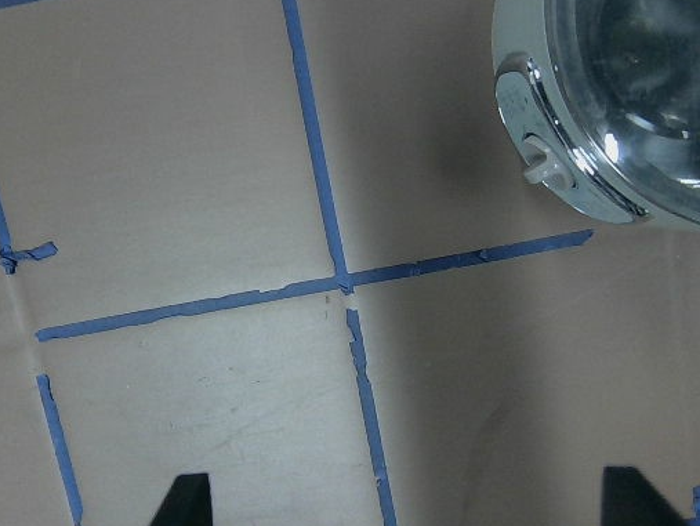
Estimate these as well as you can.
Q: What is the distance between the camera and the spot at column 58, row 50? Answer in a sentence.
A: Seen from the camera, the spot at column 58, row 50 lies at a depth of 448 mm.
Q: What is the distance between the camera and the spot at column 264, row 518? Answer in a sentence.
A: Seen from the camera, the spot at column 264, row 518 lies at a depth of 503 mm.
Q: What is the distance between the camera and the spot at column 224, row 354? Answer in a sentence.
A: Seen from the camera, the spot at column 224, row 354 lies at a depth of 482 mm.
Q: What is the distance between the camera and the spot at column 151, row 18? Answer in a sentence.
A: Seen from the camera, the spot at column 151, row 18 lies at a depth of 443 mm.
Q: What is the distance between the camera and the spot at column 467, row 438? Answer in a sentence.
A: Seen from the camera, the spot at column 467, row 438 lies at a depth of 489 mm.
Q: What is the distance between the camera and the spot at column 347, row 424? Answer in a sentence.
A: Seen from the camera, the spot at column 347, row 424 lies at a depth of 489 mm.
